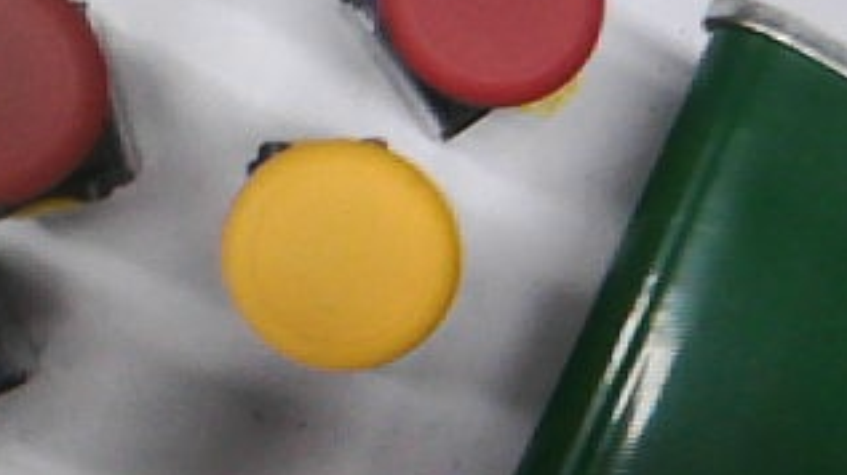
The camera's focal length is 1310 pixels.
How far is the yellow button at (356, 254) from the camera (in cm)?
21.0
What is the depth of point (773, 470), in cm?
23.9
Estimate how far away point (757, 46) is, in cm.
23.4
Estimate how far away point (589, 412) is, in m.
0.23
